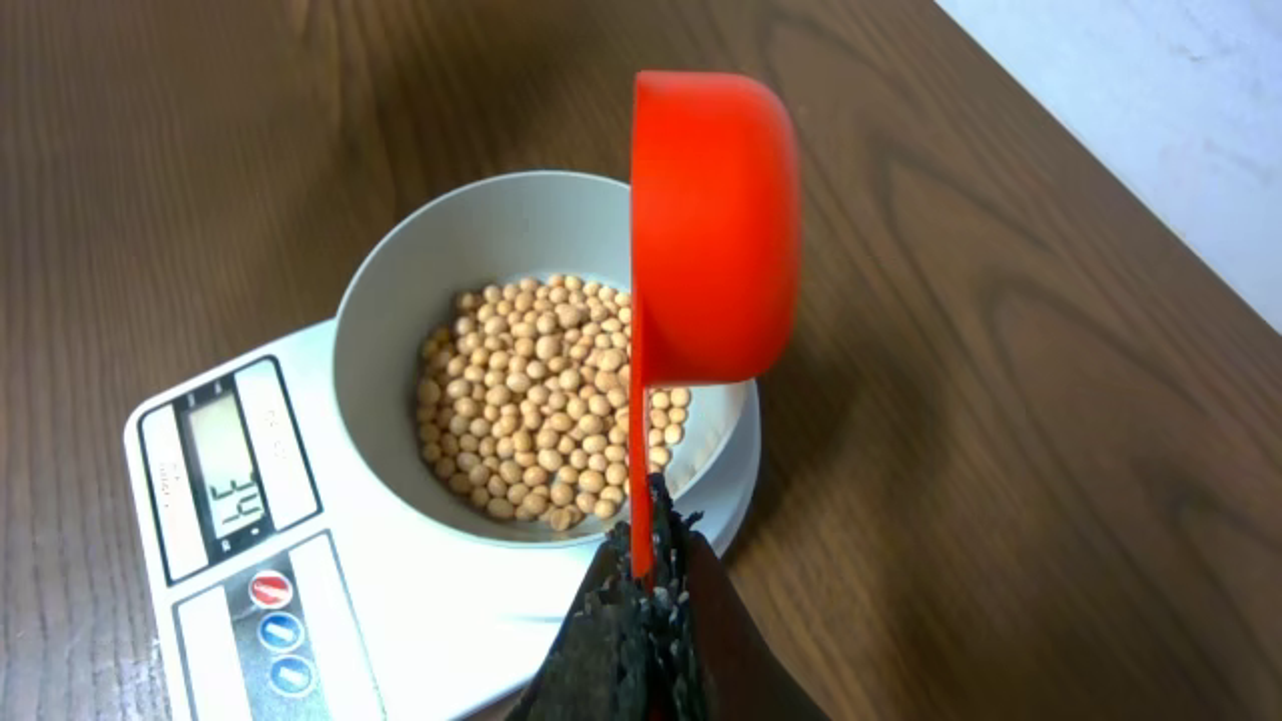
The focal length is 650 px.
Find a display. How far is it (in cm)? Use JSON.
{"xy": [221, 447], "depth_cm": 23.4}
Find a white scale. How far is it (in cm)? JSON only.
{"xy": [341, 613], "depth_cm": 20.9}
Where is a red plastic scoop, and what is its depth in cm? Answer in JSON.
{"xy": [714, 151], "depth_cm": 10.3}
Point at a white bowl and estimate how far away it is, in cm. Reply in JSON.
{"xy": [527, 223], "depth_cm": 22.2}
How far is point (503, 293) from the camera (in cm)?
23.2
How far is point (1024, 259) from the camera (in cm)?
31.2
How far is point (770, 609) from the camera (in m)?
0.236
